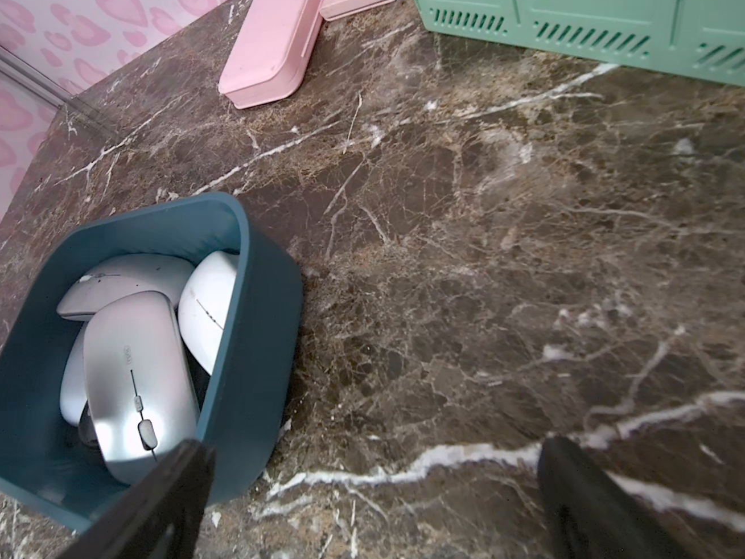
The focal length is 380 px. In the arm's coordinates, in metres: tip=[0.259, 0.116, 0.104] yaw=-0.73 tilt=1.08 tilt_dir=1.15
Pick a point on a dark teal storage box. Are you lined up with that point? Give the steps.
Dark teal storage box: pixel (36, 464)
Going straight down, the gripper lands at: (476, 473)
Offset right in the picture ≈ -0.295 m
Offset up in the picture ≈ 0.004 m
Picture right, in the arm's axes = (cos(yaw), sin(yaw)) = (cos(-0.73), sin(-0.73)) = (0.745, -0.667)
Picture up, in the arm's axes = (-sin(yaw), cos(yaw)) = (0.667, 0.745)
Move = offset right · picture right + offset up · picture up = -0.295 · (0.745, -0.667) + 0.004 · (0.667, 0.745) = (-0.217, 0.200) m
Target = tip + move = (0.259, 0.116) + (-0.217, 0.200) = (0.042, 0.316) m
Length of the move = √((-0.217)² + 0.200²) = 0.295 m
Lined up (within 0.02 m)? 0.295 ≥ 0.02, so no
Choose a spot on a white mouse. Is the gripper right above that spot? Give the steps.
White mouse: pixel (207, 293)
Going straight down, the gripper lands at: (476, 473)
Offset right in the picture ≈ -0.147 m
Offset up in the picture ≈ 0.092 m
Picture right, in the arm's axes = (cos(yaw), sin(yaw)) = (cos(-0.73), sin(-0.73)) = (0.745, -0.667)
Picture up, in the arm's axes = (-sin(yaw), cos(yaw)) = (0.667, 0.745)
Move = offset right · picture right + offset up · picture up = -0.147 · (0.745, -0.667) + 0.092 · (0.667, 0.745) = (-0.048, 0.167) m
Target = tip + move = (0.259, 0.116) + (-0.048, 0.167) = (0.211, 0.283) m
Length of the move = √((-0.048)² + 0.167²) = 0.174 m
Lined up (within 0.02 m)? 0.174 ≥ 0.02, so no
